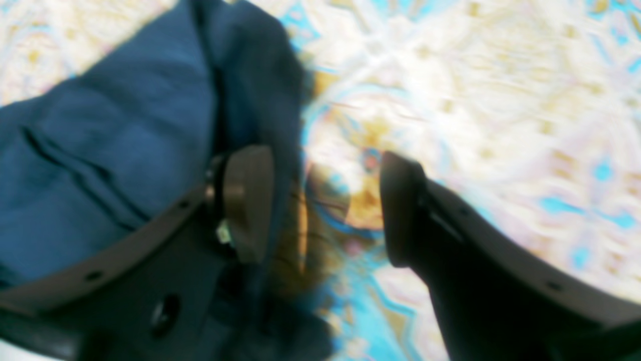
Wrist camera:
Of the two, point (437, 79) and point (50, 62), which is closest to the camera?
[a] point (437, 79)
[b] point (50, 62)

[a] point (437, 79)

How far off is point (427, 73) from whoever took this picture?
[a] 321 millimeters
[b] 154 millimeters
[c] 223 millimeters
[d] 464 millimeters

[b] 154 millimeters

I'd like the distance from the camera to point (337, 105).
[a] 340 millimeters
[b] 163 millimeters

[b] 163 millimeters

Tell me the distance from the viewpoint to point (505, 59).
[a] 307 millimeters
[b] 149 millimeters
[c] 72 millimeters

[b] 149 millimeters

